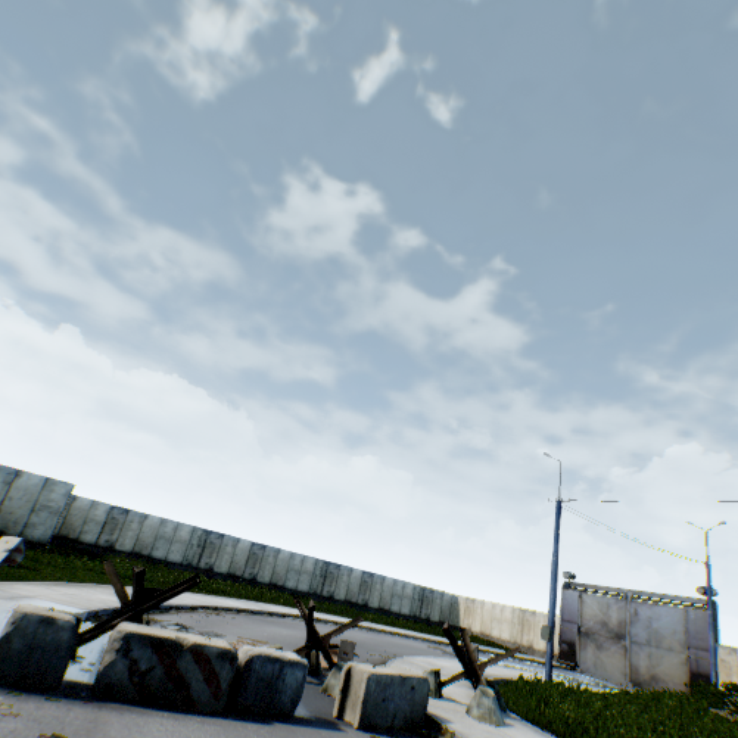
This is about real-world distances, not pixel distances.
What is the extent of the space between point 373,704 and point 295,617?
1733 centimetres

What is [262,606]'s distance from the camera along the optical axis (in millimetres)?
23519

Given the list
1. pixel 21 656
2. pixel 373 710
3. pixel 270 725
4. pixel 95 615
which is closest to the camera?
pixel 21 656

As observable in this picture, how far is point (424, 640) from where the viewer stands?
2886 cm

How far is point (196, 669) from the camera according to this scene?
6747 millimetres

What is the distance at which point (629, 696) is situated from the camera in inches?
711

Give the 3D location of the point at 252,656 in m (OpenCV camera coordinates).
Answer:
(-1.84, 4.59, 7.24)

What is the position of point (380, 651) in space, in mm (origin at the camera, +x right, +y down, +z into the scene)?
(464, 11453, 18367)

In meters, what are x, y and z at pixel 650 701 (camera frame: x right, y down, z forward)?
(10.67, 12.76, 17.41)

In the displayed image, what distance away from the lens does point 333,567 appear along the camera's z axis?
41.1 metres

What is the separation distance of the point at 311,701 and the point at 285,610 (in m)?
17.1

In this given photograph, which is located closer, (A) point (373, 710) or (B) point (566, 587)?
(A) point (373, 710)

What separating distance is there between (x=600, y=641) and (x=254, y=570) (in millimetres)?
27063

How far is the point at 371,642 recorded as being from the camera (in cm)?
2074

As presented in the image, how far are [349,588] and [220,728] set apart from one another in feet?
126

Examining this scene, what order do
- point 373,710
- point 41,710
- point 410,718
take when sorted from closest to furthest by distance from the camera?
1. point 41,710
2. point 373,710
3. point 410,718

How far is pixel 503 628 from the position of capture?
136ft

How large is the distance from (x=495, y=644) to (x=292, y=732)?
39.0 m

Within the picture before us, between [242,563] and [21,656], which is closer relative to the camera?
[21,656]

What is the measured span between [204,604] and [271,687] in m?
12.6

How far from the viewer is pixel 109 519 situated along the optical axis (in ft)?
109

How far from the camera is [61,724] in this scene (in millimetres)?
5128

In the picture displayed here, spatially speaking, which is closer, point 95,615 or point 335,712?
point 335,712
